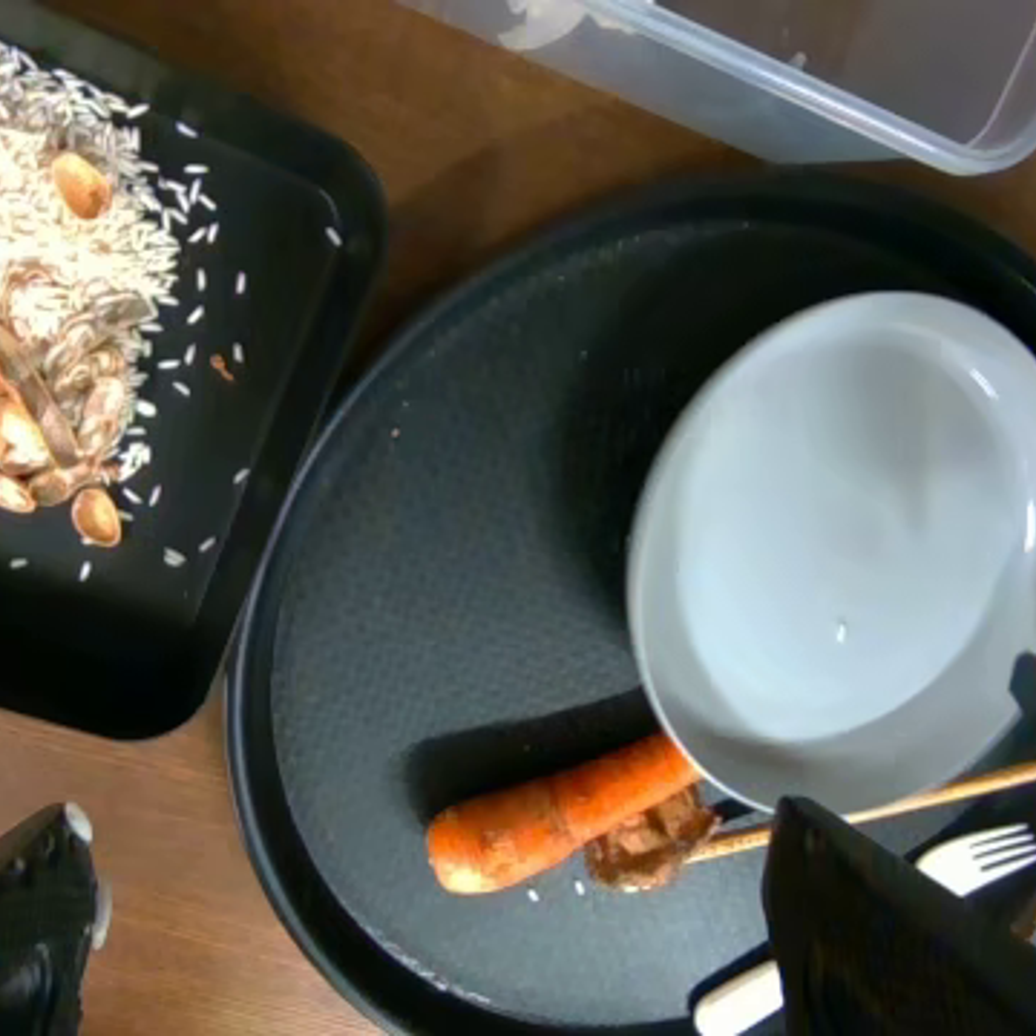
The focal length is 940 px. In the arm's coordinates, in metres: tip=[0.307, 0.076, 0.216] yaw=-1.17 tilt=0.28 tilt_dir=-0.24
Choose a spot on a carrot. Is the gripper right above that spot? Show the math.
Carrot: at (513, 830)
Going straight down, the gripper lands at: (321, 469)
Error right in the image ~ 0.065 m
Error up in the image ~ -0.131 m
Image right, in the arm's axes = (cos(yaw), sin(yaw)) = (cos(-1.17), sin(-1.17)) = (0.390, -0.921)
Image up, in the arm's axes = (-sin(yaw), cos(yaw)) = (0.921, 0.390)
Move = error right * image right + error up * image up = 0.065 * (0.390, -0.921) + (-0.131) * (0.921, 0.390) = (-0.095, -0.111) m
Goal = tip + move = (0.307, 0.076) + (-0.095, -0.111) = (0.212, -0.035) m
Length of the move = sqrt((-0.095)**2 + (-0.111)**2) = 0.146 m
Lined up (within 0.02 m)? 0.146 >= 0.02, so no
